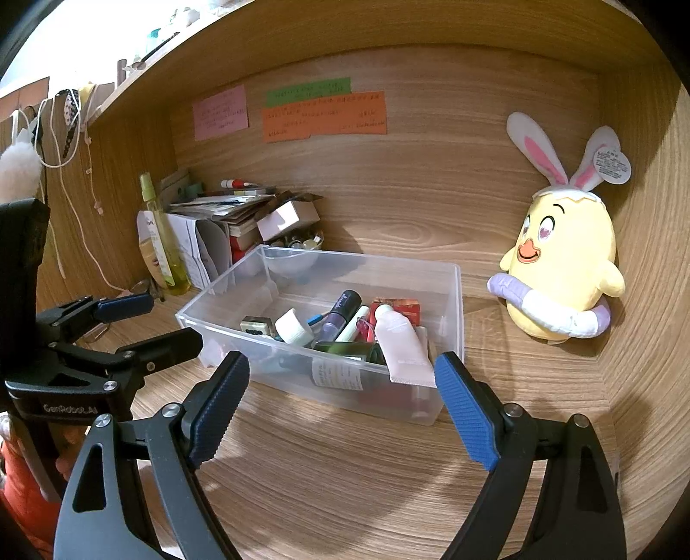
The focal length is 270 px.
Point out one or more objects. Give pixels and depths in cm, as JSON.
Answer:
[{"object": "soft pink tube", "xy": [403, 345], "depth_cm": 18.4}]

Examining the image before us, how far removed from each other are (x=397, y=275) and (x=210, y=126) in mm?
452

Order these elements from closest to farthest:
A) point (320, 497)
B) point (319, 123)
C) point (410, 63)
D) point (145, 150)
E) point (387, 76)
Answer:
point (320, 497) < point (410, 63) < point (387, 76) < point (319, 123) < point (145, 150)

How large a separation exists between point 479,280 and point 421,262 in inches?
6.10

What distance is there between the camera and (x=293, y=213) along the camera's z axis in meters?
0.367

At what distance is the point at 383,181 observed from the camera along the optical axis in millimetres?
367

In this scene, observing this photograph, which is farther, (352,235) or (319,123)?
(352,235)

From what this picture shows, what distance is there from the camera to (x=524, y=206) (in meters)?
0.298

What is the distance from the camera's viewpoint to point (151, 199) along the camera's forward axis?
1.074ft

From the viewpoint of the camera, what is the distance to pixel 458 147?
29.8 cm

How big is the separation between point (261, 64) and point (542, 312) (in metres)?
0.481

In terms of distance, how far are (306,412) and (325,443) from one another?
0.037 metres

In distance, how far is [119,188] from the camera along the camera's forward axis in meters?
0.365

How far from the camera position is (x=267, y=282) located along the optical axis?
370 millimetres

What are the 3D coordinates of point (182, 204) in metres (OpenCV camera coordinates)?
(-0.280, -0.146, 0.399)

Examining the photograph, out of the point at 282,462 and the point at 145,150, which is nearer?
the point at 282,462

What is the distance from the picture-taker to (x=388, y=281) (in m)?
0.313

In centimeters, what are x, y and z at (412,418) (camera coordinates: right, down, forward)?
(6.1, 11.0, 19.6)
